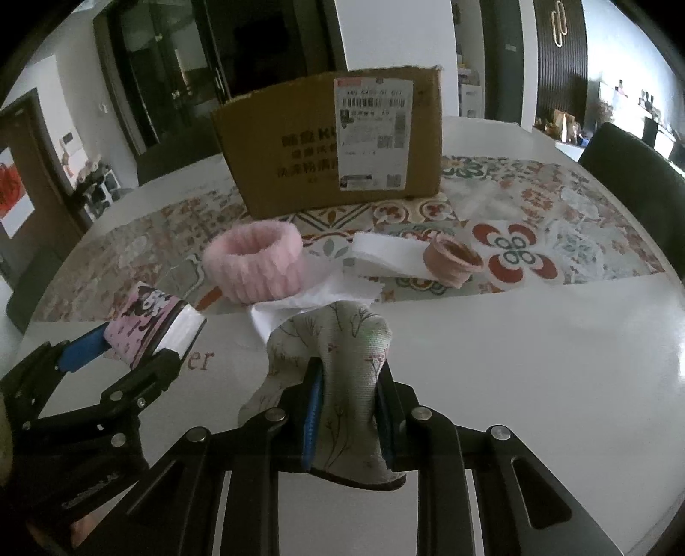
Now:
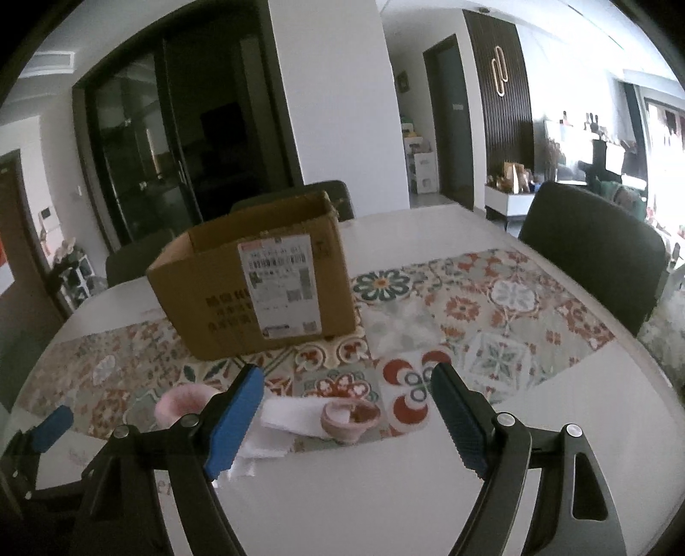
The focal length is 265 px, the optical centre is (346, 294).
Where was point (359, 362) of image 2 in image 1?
[446, 220]
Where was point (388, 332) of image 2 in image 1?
[471, 201]
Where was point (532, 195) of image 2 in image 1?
[580, 145]
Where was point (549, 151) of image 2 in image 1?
[601, 111]
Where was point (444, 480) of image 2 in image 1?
[548, 345]
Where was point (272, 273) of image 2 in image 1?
[366, 113]
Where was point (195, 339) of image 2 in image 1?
[257, 189]
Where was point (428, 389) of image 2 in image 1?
[519, 255]
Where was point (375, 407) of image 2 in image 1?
[476, 256]
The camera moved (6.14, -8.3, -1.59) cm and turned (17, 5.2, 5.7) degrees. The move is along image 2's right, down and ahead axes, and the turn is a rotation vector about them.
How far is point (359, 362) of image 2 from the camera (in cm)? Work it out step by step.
In image 1: (446, 220)
Lens distortion: too large to triangulate
Depth ≈ 29.2 cm
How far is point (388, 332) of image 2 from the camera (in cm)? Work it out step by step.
In image 1: (471, 201)
Lens distortion: too large to triangulate
Depth ≈ 32.3 cm
